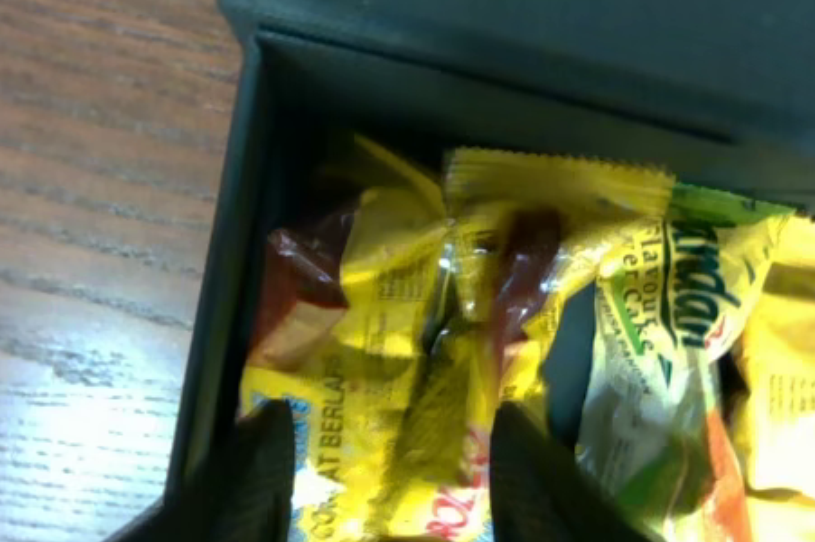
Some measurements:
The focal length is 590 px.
Input: Is the claim 'the Apollo packet located at <682, 275> is not on the left side of the photo' correct?
Output: yes
Input: Suppose someone insists the Apollo packet located at <682, 275> is not farther from the camera than the lid. Are they wrong or right?
Output: wrong
